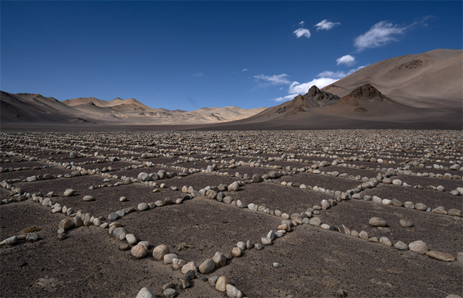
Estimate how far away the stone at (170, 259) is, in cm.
240.0
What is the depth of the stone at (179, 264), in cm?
231.2
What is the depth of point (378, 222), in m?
3.223
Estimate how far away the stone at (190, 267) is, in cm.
225.2
